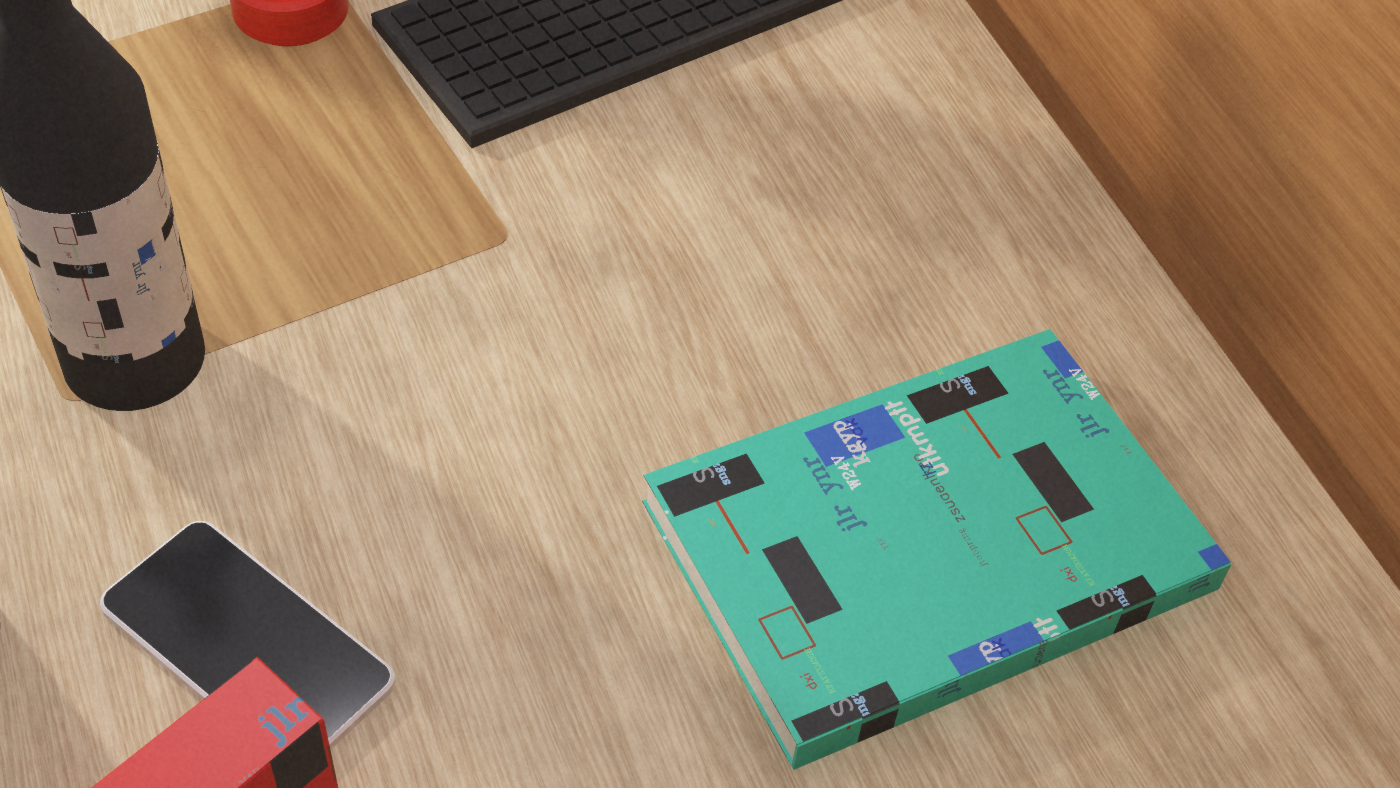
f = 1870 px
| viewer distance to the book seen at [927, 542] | 943 millimetres |
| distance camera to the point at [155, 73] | 1162 millimetres |
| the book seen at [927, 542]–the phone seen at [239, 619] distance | 342 millimetres |
